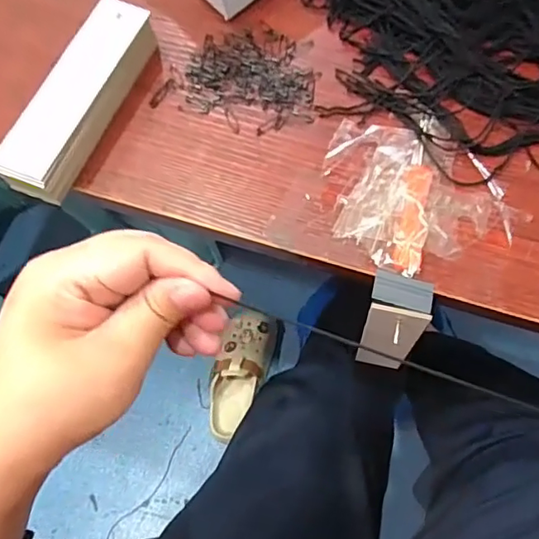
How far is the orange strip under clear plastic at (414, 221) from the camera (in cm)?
30.2
